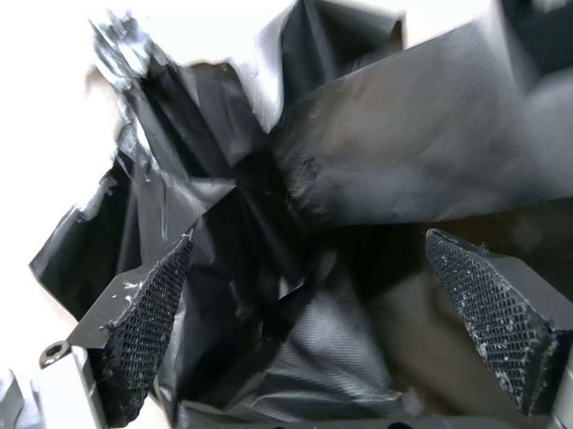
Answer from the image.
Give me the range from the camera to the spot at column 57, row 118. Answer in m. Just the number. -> 0.226
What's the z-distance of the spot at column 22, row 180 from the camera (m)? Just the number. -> 0.218
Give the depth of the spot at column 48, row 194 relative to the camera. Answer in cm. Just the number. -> 22.6
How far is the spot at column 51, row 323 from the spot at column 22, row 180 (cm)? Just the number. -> 8.5
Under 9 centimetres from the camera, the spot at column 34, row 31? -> no
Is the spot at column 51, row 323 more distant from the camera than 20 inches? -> no
